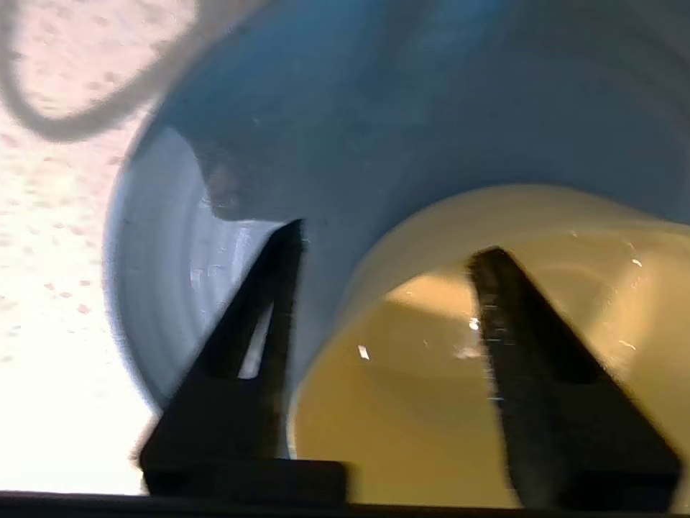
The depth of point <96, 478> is 20.6 cm.
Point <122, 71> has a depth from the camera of 11.5 cm.
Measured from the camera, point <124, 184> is 13.0 cm away.
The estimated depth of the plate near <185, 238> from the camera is 14.0 cm.
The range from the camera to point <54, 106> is 11.9 cm.
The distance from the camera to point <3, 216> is 13.6 cm.
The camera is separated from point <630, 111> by 12.1 cm.
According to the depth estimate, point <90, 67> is 11.4 cm from the camera.
